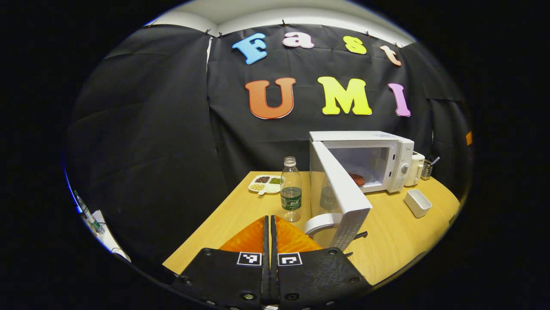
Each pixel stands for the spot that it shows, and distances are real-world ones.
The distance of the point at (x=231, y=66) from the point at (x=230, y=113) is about 0.387 meters.
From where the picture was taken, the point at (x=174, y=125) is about 0.573 meters away.
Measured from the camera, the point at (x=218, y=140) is 0.815 meters away.
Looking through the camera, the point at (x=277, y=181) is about 0.621 meters away.
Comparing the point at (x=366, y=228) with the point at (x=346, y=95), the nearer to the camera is the point at (x=366, y=228).
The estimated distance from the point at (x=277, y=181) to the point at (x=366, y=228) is 0.437 meters.
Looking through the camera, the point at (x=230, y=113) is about 0.775 meters away.
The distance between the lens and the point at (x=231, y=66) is 0.698 meters.
